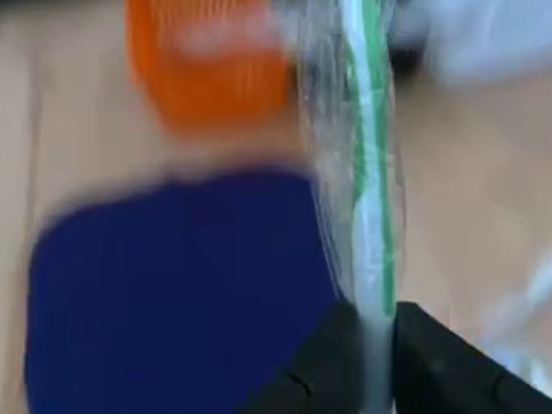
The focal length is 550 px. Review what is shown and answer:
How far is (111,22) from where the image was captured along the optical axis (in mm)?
545

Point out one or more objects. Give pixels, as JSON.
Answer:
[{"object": "wrapped toothbrush", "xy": [357, 127]}]

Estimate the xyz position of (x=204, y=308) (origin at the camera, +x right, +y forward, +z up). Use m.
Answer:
(-0.040, 0.307, -0.057)

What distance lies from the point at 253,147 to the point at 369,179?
30.5cm

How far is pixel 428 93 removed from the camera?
0.42m

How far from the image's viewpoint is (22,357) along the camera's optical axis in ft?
0.98

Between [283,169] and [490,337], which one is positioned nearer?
[490,337]

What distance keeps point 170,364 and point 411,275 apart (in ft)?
0.47

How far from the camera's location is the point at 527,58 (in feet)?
1.39

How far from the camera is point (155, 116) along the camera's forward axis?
0.43 metres

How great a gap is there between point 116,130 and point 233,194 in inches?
4.81

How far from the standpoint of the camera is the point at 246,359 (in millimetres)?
282

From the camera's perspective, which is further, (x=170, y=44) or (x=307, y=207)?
(x=170, y=44)

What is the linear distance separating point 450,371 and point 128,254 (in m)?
0.29

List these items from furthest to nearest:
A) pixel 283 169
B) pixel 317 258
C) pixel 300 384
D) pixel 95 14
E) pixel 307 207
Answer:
pixel 95 14 → pixel 283 169 → pixel 307 207 → pixel 317 258 → pixel 300 384

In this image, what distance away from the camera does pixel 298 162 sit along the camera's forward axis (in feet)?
1.25

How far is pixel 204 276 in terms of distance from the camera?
1.056 ft

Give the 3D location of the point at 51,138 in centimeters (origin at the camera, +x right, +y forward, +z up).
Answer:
(-17.0, 43.0, 5.1)
